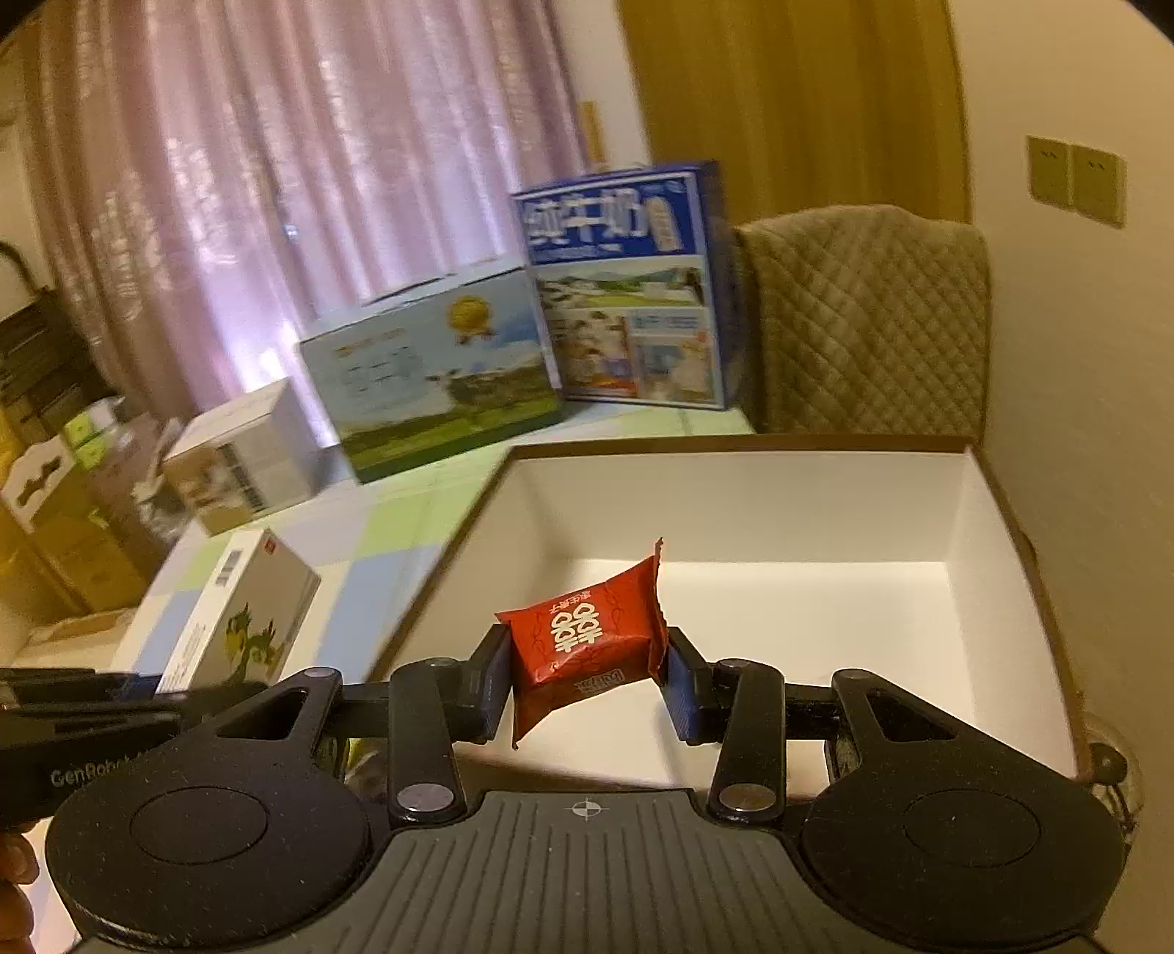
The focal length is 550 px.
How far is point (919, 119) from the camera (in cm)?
52.3
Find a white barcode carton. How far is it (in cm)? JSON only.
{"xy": [246, 617], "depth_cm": 18.5}
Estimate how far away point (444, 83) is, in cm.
108.7
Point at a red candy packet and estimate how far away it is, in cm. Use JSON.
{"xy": [580, 643], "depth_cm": 12.7}
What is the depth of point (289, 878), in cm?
3.9
